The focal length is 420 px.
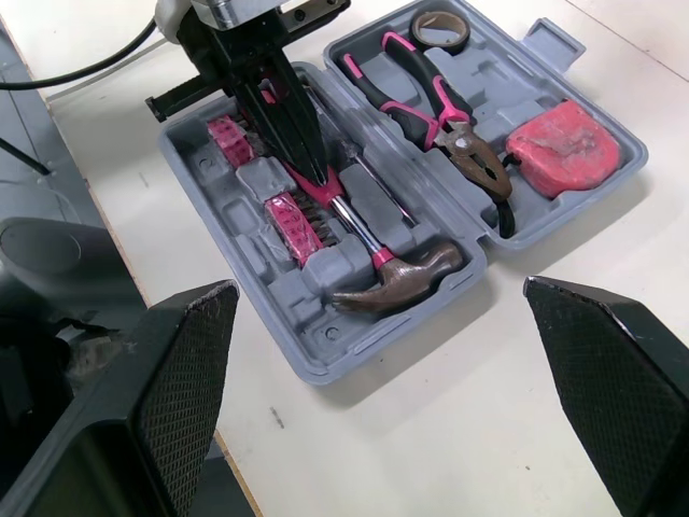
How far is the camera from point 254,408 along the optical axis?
0.214 meters

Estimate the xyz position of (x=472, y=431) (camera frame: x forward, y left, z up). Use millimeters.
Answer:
(205, -62, -83)

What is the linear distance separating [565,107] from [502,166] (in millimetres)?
61

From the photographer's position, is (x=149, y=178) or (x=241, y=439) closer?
(x=241, y=439)

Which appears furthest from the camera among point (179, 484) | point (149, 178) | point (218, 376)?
point (149, 178)

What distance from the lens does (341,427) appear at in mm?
208

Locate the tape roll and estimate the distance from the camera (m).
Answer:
[436,27], 0.307 m

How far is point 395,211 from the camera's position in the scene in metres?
0.238

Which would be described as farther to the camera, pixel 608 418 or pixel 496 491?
pixel 496 491

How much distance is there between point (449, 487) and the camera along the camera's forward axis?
0.640 ft

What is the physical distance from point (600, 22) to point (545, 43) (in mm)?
116

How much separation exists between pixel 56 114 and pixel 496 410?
16.02 inches

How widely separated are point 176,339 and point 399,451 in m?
0.166

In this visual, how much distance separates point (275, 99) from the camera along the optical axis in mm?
236

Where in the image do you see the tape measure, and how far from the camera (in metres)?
(560,145), 0.244 metres

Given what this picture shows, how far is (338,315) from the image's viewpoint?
8.99 inches

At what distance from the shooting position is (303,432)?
20.8 centimetres

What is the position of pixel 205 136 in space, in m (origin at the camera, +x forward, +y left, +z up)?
(0.277, 0.092, 0.082)

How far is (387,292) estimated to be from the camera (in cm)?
21.4
